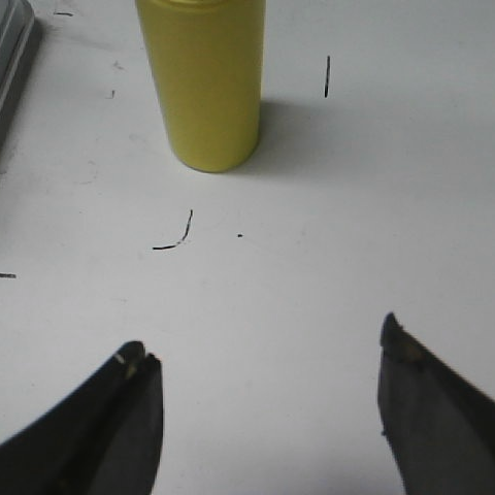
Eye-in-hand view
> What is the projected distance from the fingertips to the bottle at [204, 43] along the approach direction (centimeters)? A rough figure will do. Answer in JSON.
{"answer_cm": 16}
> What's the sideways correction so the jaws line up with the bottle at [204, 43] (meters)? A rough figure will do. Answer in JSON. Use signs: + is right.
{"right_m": -0.03}
